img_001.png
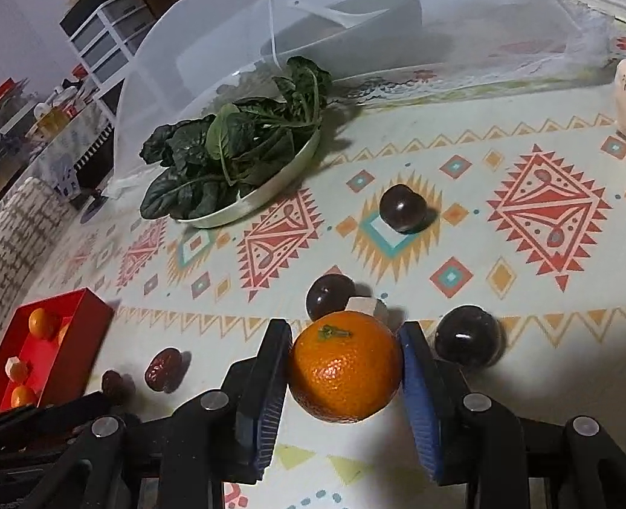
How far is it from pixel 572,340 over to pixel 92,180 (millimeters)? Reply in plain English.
1772 millimetres or so.
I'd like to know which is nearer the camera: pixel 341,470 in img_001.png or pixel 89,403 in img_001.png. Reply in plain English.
It's pixel 341,470 in img_001.png.
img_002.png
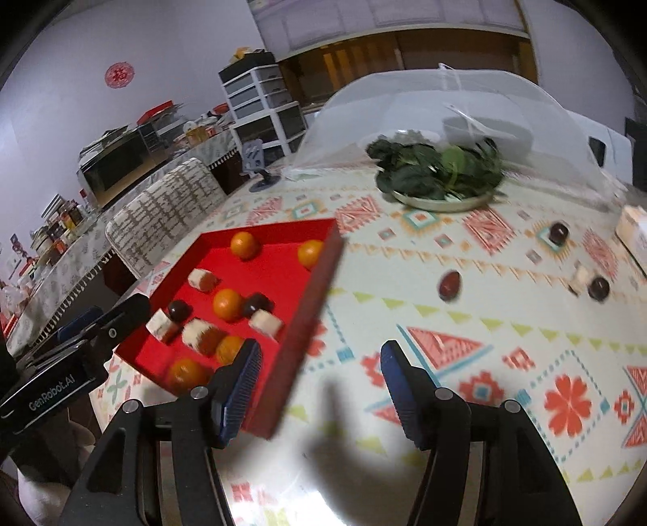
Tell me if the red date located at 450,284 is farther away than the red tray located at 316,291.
no
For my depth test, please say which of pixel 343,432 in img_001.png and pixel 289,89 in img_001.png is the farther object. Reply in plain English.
Pixel 289,89 in img_001.png is the more distant one.
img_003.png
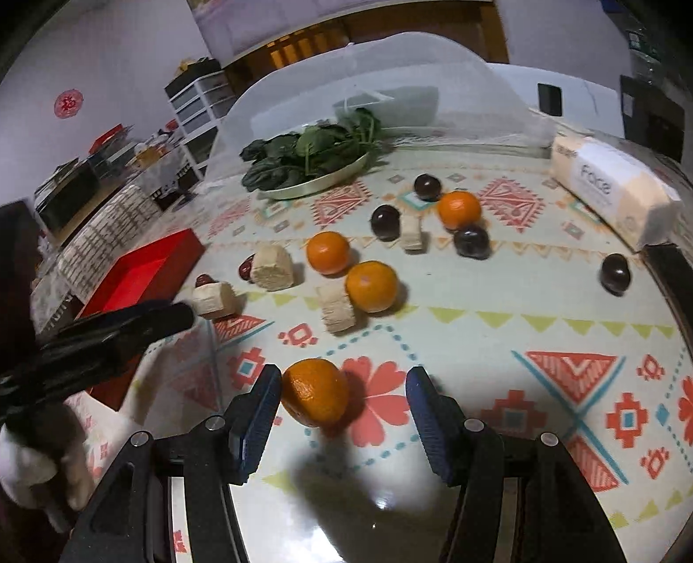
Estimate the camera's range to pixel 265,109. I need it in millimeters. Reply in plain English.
That's 484 millimetres.
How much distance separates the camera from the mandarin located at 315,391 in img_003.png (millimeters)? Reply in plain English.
That's 110 millimetres.
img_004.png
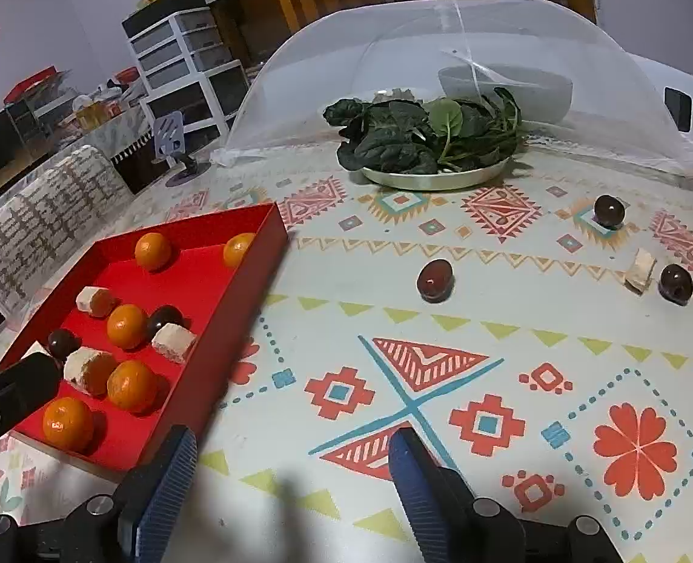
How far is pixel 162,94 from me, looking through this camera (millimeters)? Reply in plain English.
Approximately 1337 millimetres.
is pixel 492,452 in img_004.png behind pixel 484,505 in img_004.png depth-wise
yes
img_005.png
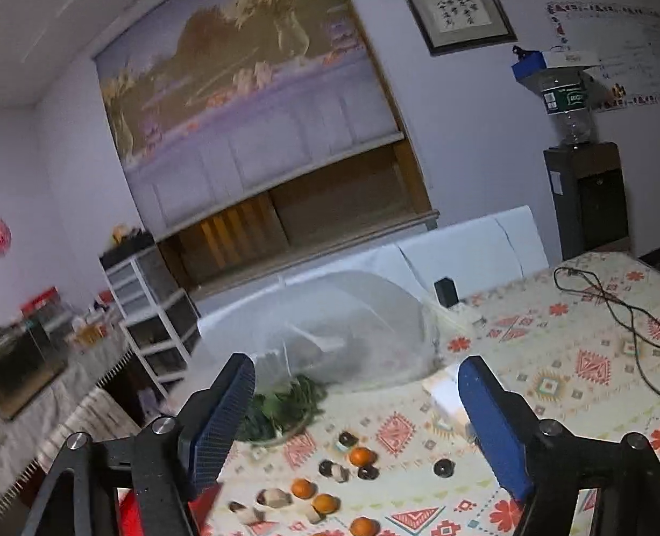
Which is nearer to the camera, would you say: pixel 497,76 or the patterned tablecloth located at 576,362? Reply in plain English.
The patterned tablecloth located at 576,362, it seems.
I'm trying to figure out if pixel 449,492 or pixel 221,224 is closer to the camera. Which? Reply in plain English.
The nearer one is pixel 449,492.
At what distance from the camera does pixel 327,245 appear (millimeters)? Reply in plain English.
I'd estimate 1722 millimetres.
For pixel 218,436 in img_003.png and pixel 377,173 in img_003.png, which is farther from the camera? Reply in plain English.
The farther one is pixel 377,173 in img_003.png.
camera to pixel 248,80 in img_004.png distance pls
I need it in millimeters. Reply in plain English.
Somewhere near 1493 millimetres.
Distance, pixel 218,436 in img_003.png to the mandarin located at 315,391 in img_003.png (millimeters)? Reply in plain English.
Roughly 52 millimetres in a straight line.
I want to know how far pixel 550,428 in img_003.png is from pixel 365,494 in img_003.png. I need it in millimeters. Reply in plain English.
The distance is about 99 millimetres.
